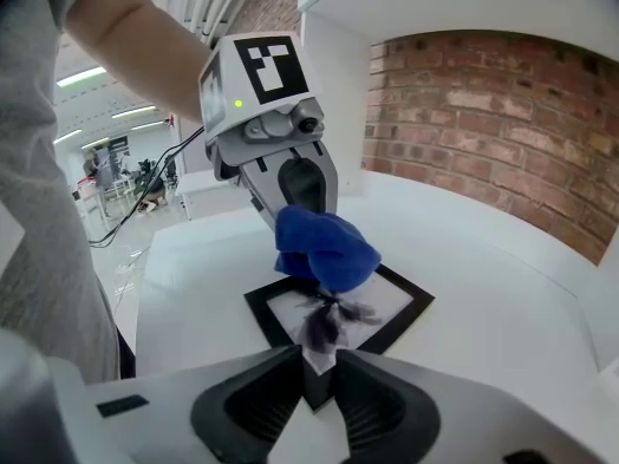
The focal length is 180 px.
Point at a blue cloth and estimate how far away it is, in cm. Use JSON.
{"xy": [321, 247], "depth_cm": 11.3}
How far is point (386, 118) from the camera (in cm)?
47.6
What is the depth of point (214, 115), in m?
0.097
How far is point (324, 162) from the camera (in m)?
0.165
